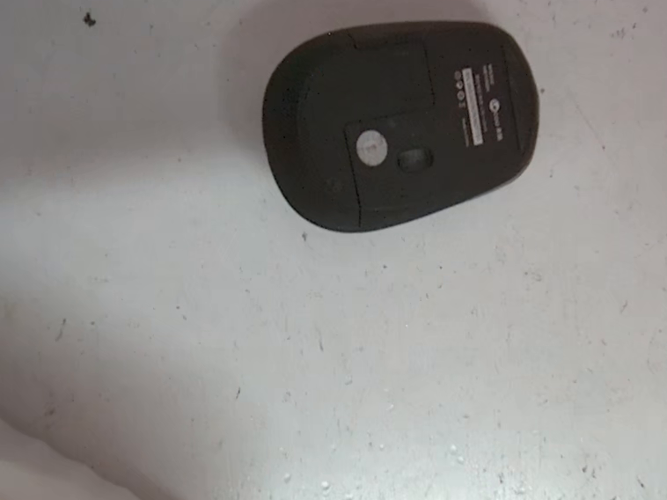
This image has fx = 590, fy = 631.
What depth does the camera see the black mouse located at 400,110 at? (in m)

0.186 meters.

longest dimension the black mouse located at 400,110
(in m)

0.092 meters.

